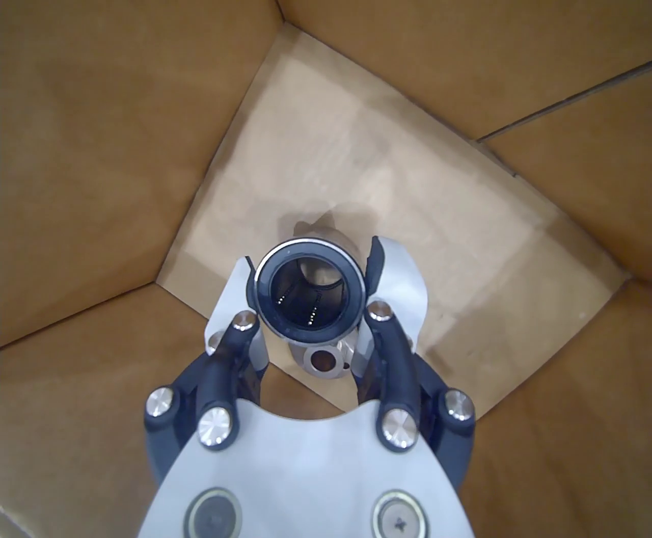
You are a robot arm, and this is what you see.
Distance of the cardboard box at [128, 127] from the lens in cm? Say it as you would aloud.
ten centimetres
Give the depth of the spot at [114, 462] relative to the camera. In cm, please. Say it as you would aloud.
ten centimetres
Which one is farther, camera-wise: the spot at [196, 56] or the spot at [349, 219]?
the spot at [349, 219]
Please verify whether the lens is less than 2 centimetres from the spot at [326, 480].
no
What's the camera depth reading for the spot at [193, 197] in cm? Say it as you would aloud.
eighteen centimetres
